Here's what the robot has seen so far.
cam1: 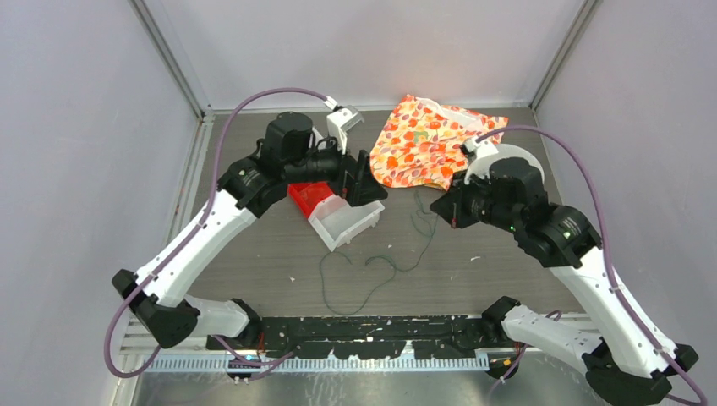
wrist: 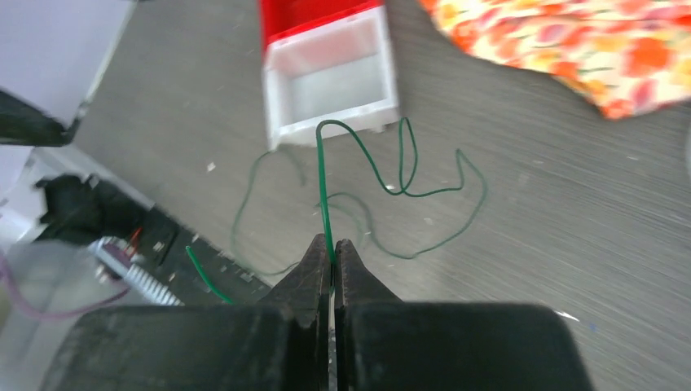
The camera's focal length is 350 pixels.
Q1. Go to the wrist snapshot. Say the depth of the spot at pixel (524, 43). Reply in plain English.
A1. It's about 39.9cm away.

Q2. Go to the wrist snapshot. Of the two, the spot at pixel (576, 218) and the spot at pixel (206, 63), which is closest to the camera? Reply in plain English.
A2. It looks like the spot at pixel (576, 218) is nearer.

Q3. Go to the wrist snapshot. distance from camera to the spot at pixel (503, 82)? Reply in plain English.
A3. The spot at pixel (503, 82) sits about 41.2cm away.

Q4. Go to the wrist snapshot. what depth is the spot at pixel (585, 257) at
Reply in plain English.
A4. Close to 36.9cm.

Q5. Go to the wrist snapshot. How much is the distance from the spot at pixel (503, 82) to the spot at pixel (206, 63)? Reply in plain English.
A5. 44.7cm

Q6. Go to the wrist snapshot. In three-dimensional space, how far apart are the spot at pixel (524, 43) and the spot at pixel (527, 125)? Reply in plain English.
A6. Somewhere around 9.3cm.

